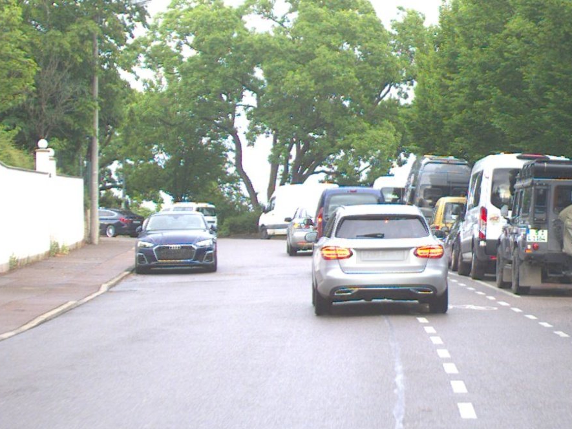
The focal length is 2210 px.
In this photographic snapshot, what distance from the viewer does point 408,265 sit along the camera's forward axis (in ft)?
92.6

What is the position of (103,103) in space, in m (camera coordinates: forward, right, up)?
(75.86, -6.21, 3.77)

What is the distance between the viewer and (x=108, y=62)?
76567 mm

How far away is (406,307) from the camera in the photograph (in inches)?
1175

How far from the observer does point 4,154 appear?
137 feet

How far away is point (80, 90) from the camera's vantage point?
77366mm

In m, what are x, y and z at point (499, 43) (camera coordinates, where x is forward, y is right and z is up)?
(46.00, 4.45, 3.54)

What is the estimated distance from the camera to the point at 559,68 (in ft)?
125

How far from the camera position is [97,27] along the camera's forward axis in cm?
7566

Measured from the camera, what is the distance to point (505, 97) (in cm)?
4676

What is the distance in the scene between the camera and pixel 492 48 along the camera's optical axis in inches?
1875
